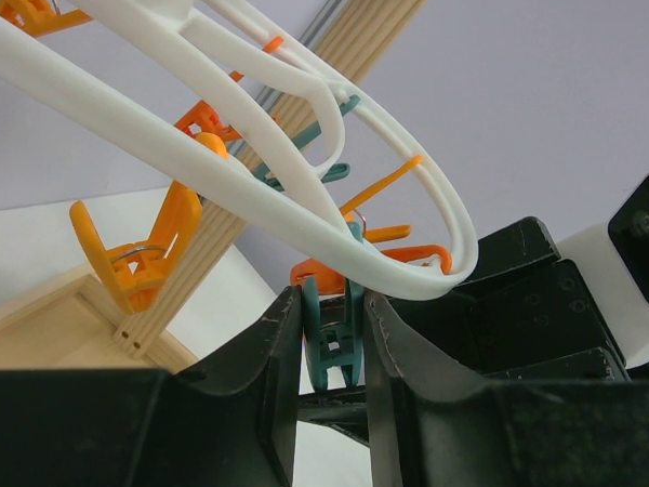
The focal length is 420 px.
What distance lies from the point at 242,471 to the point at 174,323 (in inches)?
25.39

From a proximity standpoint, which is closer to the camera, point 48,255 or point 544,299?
point 544,299

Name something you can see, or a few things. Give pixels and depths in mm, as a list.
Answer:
- teal clip (332, 334): 145 mm

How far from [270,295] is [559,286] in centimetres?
72.9

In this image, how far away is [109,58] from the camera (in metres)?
0.525

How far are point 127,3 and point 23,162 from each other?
0.556 meters

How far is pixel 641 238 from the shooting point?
0.161 meters

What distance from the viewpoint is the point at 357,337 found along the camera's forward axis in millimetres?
144

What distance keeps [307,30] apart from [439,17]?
0.770 feet

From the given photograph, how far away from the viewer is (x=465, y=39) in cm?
68.3

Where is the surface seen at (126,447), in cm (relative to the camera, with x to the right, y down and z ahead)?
(-1.5, 1.6, 3.2)

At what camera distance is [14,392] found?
0.034 m

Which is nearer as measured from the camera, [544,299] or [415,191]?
[544,299]

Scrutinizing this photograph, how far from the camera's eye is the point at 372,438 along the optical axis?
105mm

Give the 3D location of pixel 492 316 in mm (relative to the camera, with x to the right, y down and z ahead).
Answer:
(74, 32, 184)

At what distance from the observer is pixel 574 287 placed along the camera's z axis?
17.0 centimetres

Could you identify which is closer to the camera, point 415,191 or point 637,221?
point 637,221

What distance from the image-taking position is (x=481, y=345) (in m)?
0.184
